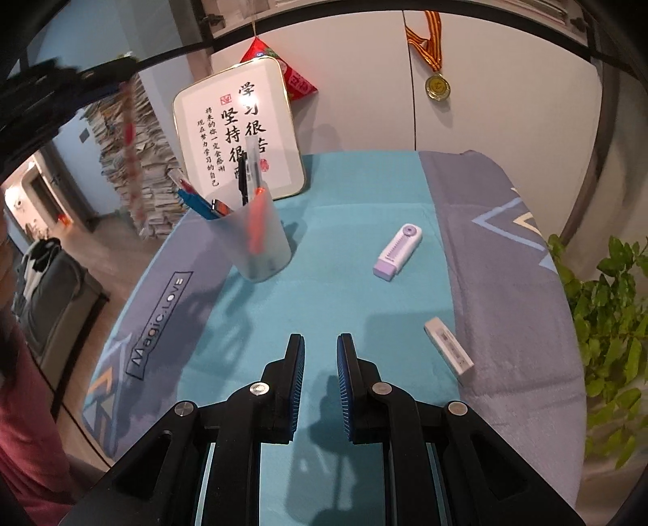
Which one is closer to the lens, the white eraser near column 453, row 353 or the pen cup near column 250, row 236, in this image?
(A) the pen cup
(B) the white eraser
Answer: (B)
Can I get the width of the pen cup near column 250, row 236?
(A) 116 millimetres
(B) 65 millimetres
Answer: (B)
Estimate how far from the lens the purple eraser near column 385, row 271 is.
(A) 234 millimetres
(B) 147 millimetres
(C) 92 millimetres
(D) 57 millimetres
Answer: (A)
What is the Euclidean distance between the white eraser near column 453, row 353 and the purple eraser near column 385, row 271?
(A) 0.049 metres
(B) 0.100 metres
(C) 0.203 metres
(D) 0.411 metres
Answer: (B)
